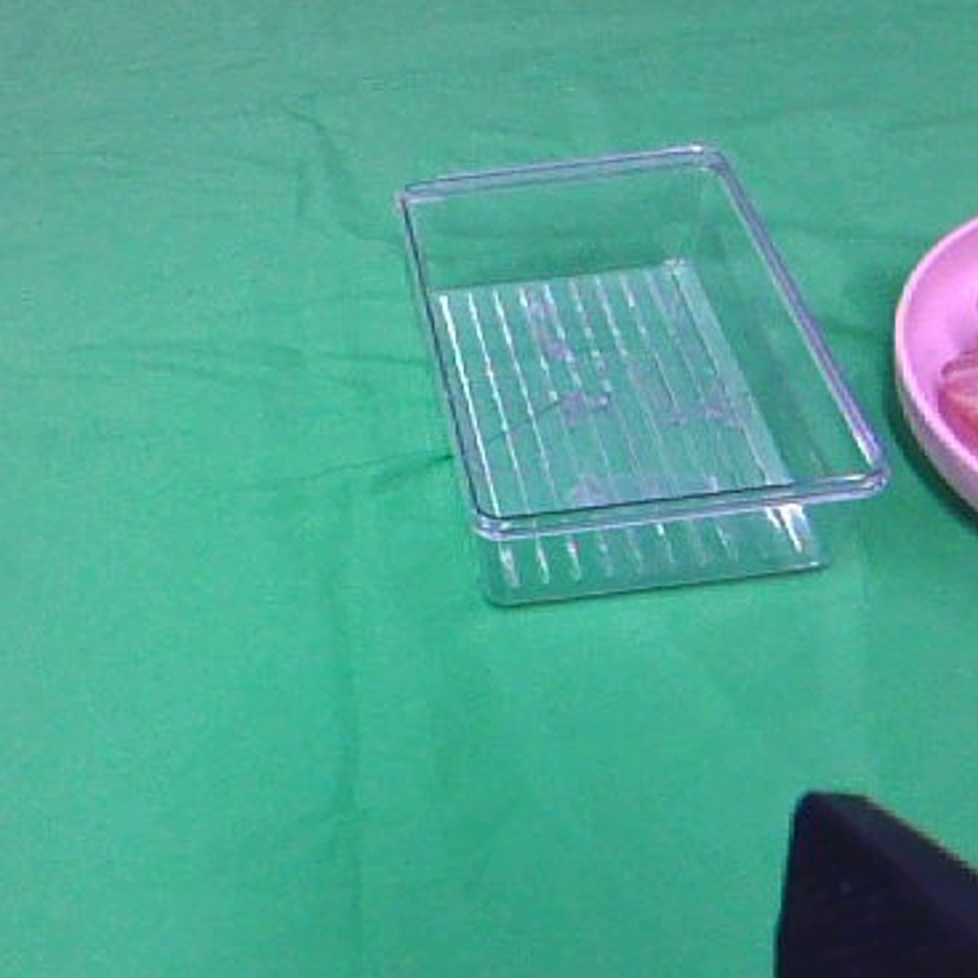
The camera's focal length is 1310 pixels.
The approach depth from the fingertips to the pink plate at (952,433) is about 36.4 cm.
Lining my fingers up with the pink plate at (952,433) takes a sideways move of 22.4 cm right.
